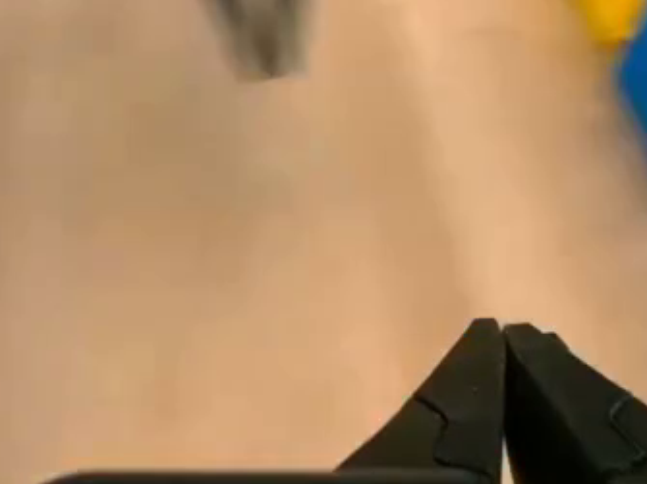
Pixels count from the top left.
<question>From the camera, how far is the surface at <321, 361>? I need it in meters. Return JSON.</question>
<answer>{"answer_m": 0.25}</answer>
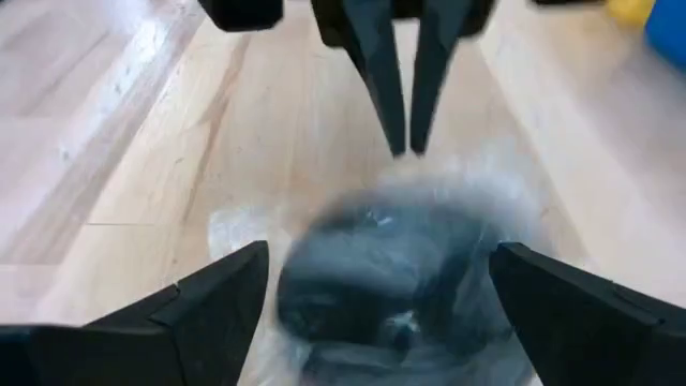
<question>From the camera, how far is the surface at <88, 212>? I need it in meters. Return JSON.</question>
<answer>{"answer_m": 0.17}</answer>
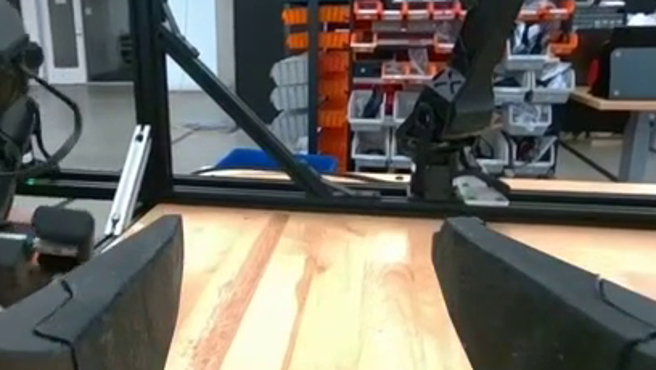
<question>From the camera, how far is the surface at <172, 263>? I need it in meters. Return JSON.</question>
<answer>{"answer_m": 0.09}</answer>
